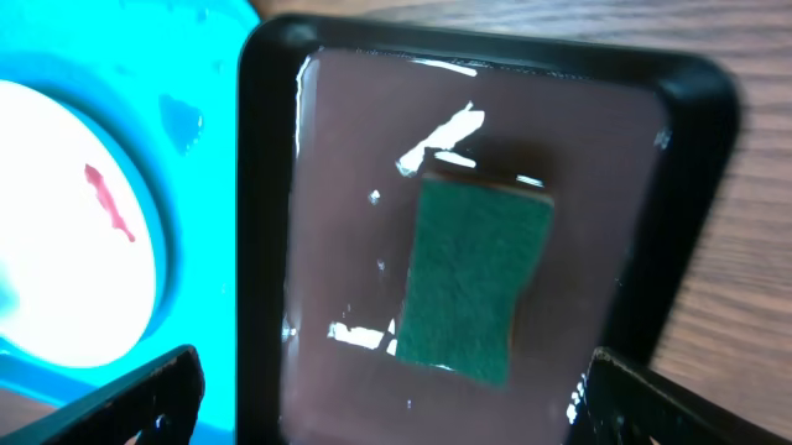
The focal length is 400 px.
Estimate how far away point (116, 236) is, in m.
0.253
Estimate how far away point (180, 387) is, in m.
0.086
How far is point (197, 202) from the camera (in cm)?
23.2
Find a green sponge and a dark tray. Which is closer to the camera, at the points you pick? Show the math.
Green sponge: at (483, 228), depth ≈ 17.5 cm
Dark tray: at (688, 84), depth ≈ 15.0 cm
Compare the depths: 15.0 < 17.5
Answer: dark tray
